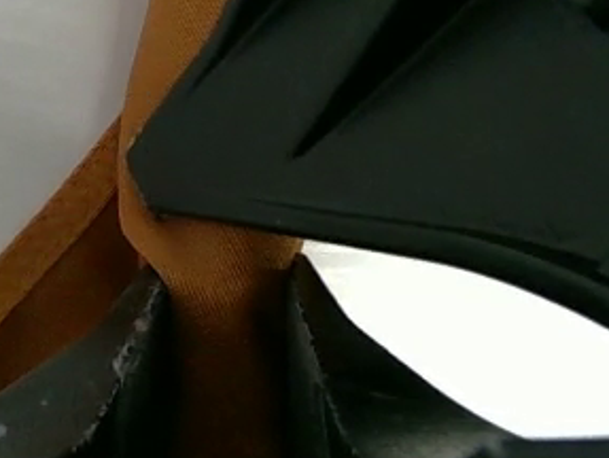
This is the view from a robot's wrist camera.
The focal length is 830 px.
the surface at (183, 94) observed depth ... 12.2 cm
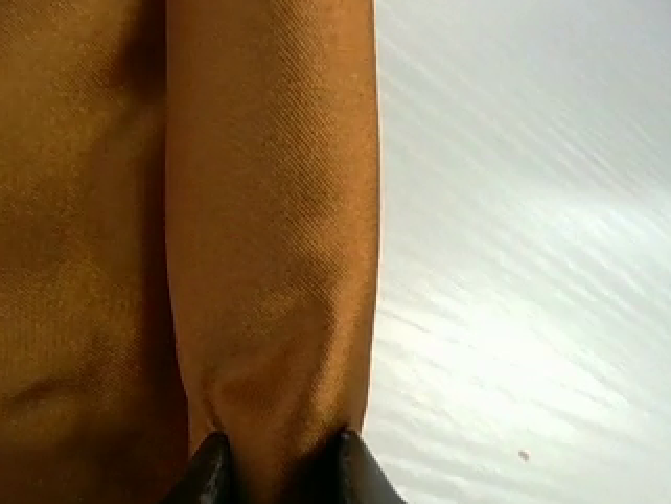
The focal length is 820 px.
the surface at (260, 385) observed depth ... 12.9 cm
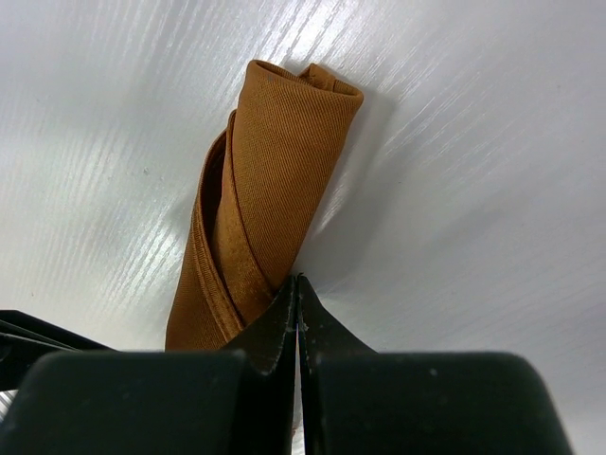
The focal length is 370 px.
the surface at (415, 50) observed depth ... 10.1 cm
